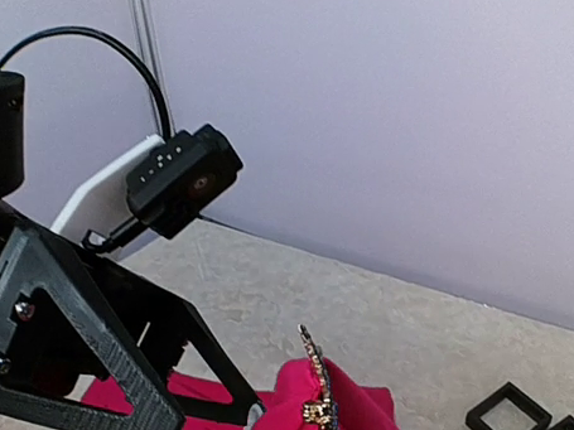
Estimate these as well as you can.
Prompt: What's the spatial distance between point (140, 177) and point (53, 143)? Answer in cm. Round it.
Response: About 67cm

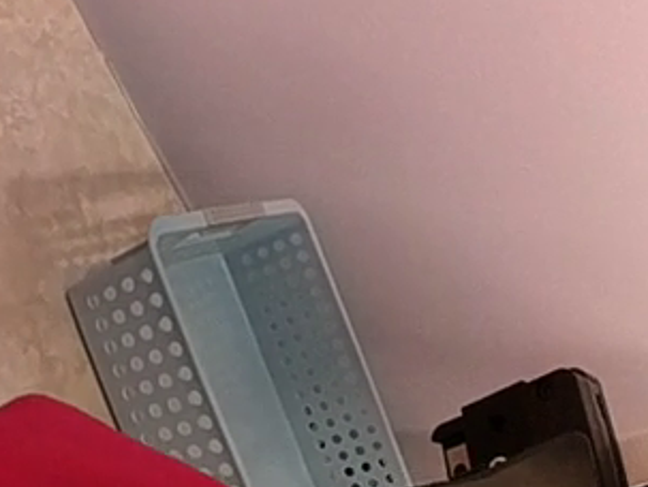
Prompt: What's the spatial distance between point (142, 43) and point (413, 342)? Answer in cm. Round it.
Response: About 36cm

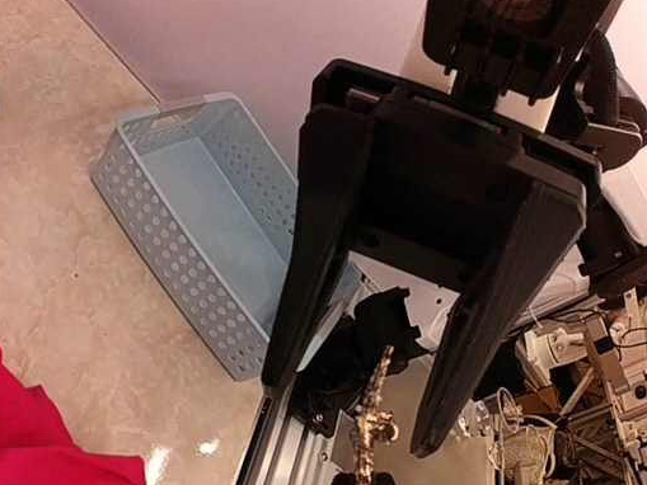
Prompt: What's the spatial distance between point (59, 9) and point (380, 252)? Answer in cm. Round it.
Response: About 58cm

